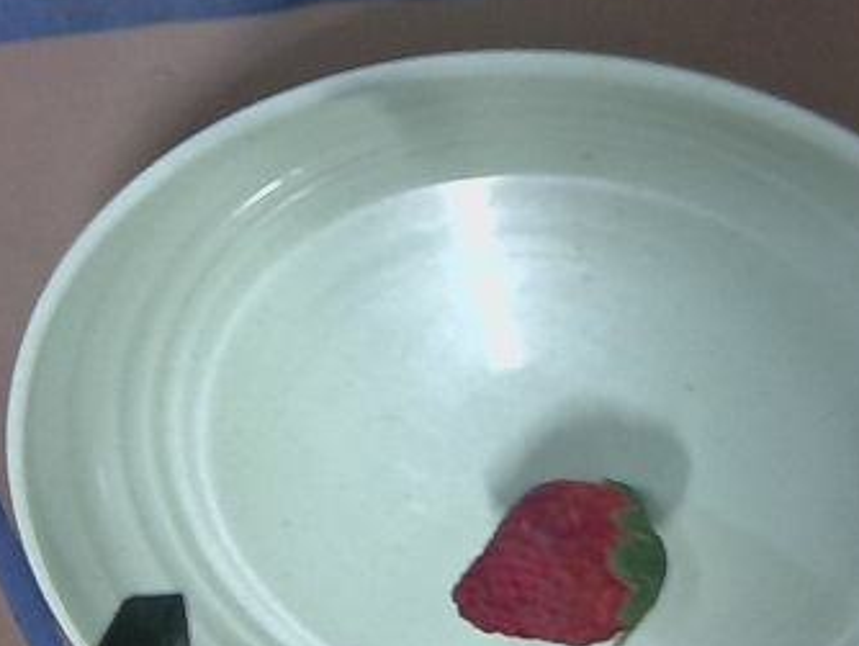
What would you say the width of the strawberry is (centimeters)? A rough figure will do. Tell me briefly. Around 3 cm, I'd say.
